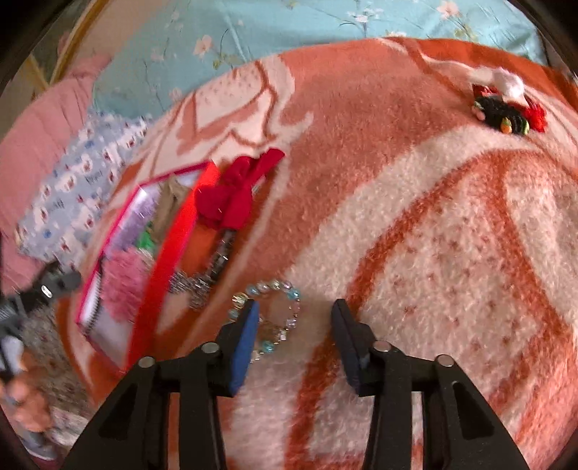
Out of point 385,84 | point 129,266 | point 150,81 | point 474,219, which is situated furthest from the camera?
point 150,81

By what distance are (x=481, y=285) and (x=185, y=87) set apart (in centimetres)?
70.5

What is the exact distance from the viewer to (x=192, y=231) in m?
0.253

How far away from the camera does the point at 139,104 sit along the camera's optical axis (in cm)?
47.6

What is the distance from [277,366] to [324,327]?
34 mm

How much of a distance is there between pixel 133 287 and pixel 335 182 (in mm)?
225

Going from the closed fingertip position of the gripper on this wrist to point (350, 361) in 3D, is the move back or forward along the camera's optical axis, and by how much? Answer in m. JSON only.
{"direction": "back", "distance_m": 0.053}

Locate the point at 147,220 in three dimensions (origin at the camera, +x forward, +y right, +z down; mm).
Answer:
(278, -218, -41)

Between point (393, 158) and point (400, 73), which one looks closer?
point (393, 158)

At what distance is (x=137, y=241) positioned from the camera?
0.258 m

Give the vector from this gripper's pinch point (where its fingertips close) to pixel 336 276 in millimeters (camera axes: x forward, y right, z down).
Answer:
(4, 25, -19)

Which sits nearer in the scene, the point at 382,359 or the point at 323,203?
the point at 382,359

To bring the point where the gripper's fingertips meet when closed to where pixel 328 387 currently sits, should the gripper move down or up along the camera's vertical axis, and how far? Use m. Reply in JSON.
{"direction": "down", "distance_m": 0.033}

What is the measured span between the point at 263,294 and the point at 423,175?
151 millimetres

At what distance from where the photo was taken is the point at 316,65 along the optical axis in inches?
12.60

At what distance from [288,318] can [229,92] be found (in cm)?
49.7

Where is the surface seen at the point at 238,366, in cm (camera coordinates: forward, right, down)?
(7.5, -2.1, 4.6)

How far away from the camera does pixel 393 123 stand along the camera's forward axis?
0.638 feet

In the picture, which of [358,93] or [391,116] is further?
[358,93]

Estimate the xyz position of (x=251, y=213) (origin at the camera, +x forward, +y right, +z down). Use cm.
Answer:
(23.1, -4.4, -3.6)

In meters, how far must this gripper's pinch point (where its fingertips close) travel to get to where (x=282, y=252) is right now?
0.052

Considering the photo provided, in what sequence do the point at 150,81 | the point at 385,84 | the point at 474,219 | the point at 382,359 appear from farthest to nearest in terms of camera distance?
the point at 150,81
the point at 385,84
the point at 474,219
the point at 382,359

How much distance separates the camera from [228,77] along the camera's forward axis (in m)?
0.384

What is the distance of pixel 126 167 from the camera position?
52.0cm

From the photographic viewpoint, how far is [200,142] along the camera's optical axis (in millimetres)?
370

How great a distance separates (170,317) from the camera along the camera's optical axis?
202 mm

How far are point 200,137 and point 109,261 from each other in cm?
29.9
